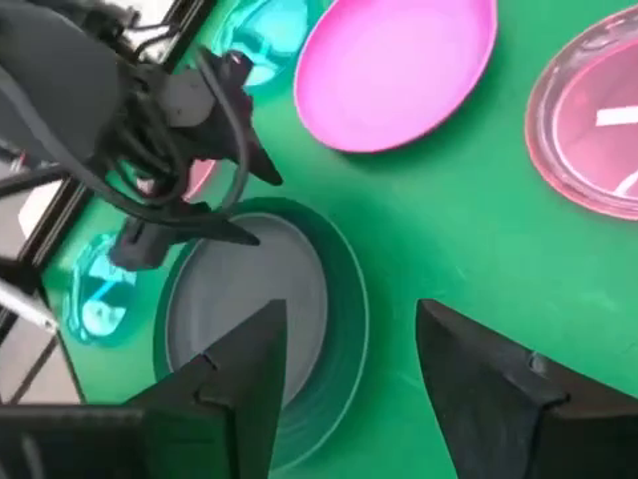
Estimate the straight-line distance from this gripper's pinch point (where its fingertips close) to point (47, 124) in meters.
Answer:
0.175

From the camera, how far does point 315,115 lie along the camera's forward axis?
1.409 feet

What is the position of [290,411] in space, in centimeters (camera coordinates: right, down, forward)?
(-2.4, 14.2, 35.6)

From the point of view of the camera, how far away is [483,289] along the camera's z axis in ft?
1.051

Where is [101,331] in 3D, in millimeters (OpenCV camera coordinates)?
(-274, 117, 539)

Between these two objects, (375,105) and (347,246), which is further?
(375,105)

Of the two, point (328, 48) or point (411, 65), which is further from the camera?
point (328, 48)

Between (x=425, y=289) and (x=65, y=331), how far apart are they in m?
0.507

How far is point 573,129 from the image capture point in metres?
0.312

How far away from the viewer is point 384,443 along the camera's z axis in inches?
12.97

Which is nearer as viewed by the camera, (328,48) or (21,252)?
(328,48)

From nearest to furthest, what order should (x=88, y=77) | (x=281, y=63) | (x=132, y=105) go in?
1. (x=88, y=77)
2. (x=132, y=105)
3. (x=281, y=63)

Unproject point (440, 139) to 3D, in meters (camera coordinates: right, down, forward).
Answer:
(0.102, -0.084, 0.368)

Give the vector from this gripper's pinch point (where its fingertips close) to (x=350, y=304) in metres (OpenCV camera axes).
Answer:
(0.016, 0.031, 0.232)

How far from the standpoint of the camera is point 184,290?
1.451ft

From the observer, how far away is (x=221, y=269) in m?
0.438

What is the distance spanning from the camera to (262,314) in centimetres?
9.6

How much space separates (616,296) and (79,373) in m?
0.586

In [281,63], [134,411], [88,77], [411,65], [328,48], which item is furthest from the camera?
[281,63]

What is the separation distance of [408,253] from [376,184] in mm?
72

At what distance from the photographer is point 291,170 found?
17.58 inches

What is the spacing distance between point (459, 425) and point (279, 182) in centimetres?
31.6

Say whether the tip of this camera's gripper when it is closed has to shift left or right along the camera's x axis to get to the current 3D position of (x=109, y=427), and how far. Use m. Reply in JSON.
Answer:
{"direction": "left", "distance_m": 0.025}

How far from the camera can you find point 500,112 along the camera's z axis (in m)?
0.347

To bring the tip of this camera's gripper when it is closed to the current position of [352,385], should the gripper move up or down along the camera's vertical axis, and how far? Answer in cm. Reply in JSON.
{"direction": "down", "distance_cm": 8.8}

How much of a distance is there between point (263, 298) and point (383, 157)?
0.554 feet

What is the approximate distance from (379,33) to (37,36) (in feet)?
1.043
